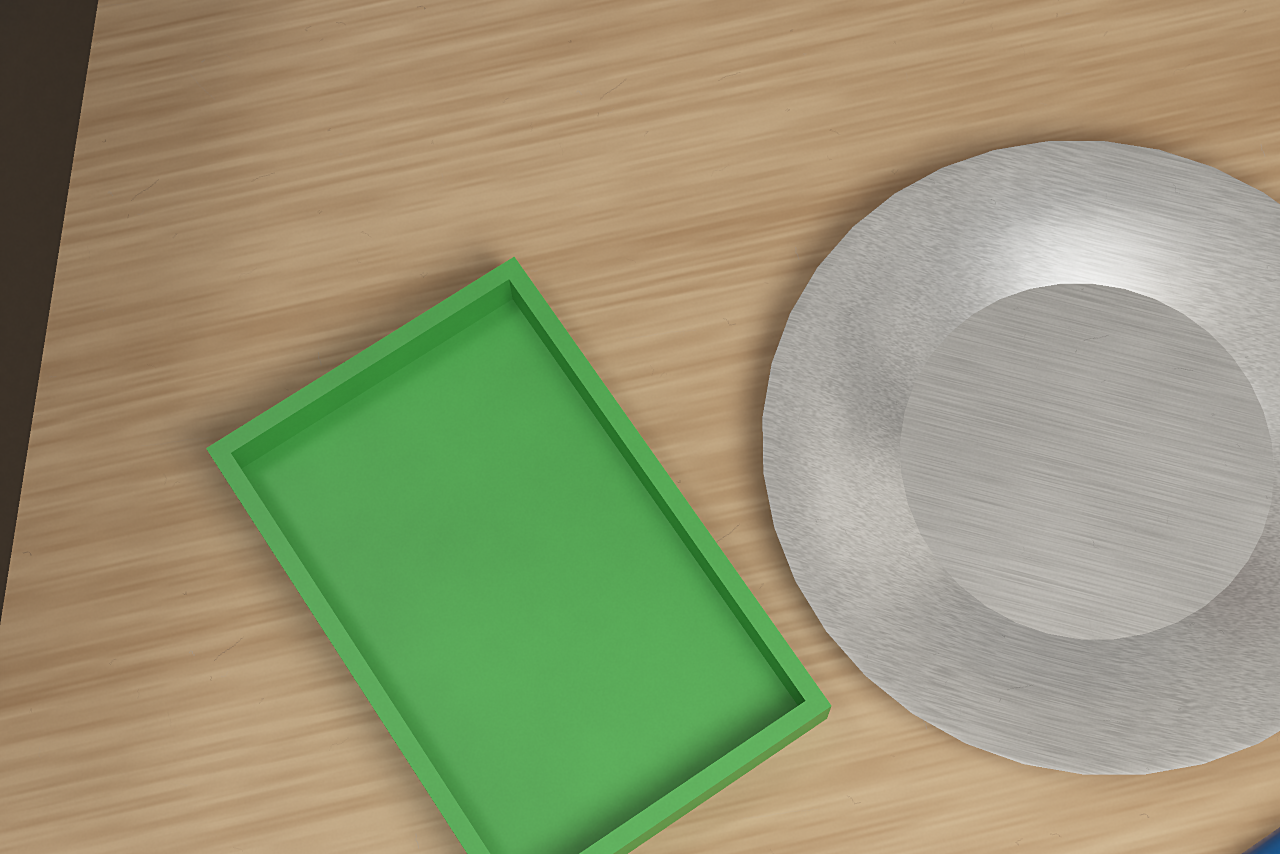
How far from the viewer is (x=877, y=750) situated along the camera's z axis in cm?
72.9

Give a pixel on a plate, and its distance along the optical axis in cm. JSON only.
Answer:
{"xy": [1046, 455], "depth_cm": 75.4}

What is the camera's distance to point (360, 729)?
73.3 cm

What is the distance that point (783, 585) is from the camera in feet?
2.446

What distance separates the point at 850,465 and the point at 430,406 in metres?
0.137

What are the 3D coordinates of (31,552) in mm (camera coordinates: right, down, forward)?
(-195, 40, 751)

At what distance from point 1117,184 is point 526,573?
232 mm

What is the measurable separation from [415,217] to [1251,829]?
0.333 meters

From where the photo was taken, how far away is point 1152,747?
2.336 ft

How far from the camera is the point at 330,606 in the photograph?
29.21 inches

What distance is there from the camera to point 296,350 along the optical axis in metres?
0.771

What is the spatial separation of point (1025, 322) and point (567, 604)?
0.176m

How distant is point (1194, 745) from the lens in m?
0.712

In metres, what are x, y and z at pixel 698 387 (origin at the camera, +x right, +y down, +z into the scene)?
(0.019, -0.013, 0.766)

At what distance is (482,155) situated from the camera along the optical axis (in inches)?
31.18
